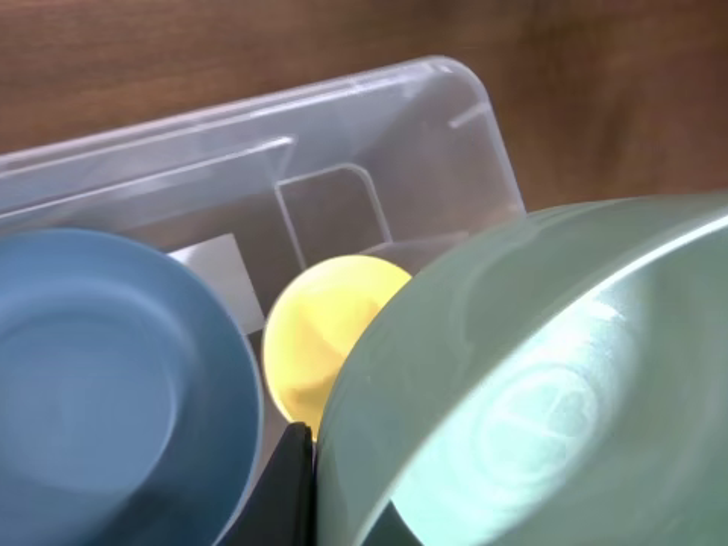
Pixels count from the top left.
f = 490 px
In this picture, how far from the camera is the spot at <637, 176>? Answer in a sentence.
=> That's 19.6 inches.
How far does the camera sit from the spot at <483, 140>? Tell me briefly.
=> Approximately 10.9 inches.
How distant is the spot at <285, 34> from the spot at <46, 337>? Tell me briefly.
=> Looks like 10.8 inches.
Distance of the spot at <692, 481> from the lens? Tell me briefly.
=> Looks like 5.0 inches.
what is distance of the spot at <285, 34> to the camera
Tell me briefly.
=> Approximately 14.7 inches.
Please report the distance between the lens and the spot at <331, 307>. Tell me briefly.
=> 13.3 inches from the camera.
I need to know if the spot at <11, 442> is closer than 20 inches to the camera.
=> yes
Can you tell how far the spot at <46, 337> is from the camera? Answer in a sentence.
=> That's 10.6 inches.
